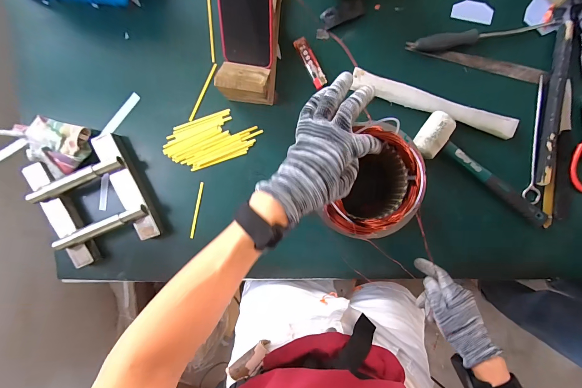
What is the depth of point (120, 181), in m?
0.495
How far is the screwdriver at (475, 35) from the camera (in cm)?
47.3
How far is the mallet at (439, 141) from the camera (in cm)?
49.9
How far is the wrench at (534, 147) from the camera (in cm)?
51.0
